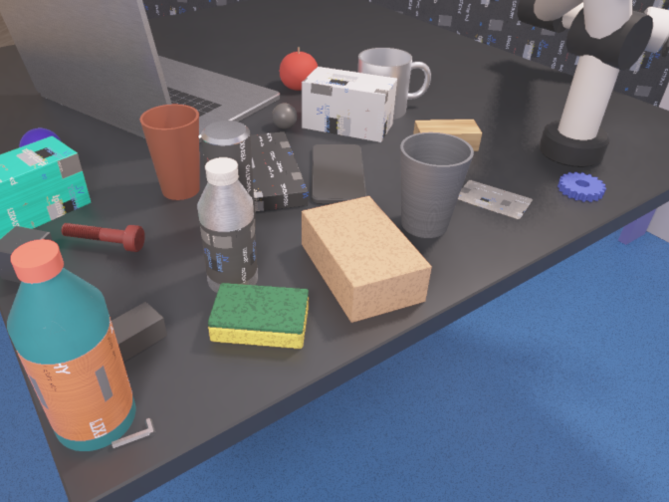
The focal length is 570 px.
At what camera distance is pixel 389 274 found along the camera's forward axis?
0.564 meters

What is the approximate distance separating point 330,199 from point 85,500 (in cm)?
44.7

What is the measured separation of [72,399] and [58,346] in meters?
0.057

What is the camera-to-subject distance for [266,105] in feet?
3.167

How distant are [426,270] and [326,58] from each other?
2.344 feet

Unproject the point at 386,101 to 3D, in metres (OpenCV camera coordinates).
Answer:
(0.076, -0.220, 0.847)

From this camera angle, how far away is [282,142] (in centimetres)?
82.4

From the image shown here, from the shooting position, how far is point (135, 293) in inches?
23.58

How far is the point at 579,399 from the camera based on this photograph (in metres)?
1.584

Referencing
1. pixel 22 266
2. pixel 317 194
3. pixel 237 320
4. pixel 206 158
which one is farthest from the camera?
pixel 317 194

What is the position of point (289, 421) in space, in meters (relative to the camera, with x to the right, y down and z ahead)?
(-0.118, 0.444, 1.484)

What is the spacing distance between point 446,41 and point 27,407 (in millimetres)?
1387

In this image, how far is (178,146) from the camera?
0.686 metres

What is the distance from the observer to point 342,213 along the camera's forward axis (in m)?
0.642

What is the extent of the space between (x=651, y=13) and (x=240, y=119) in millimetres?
686

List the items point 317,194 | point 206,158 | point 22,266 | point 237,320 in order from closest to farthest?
point 22,266 → point 237,320 → point 206,158 → point 317,194

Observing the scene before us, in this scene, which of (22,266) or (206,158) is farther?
(206,158)

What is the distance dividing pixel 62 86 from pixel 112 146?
0.568 ft

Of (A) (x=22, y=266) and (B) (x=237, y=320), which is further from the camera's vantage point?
(B) (x=237, y=320)

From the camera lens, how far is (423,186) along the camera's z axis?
0.642 meters

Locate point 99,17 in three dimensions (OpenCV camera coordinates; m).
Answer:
(-0.311, -0.309, 0.738)

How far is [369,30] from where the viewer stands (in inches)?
50.94
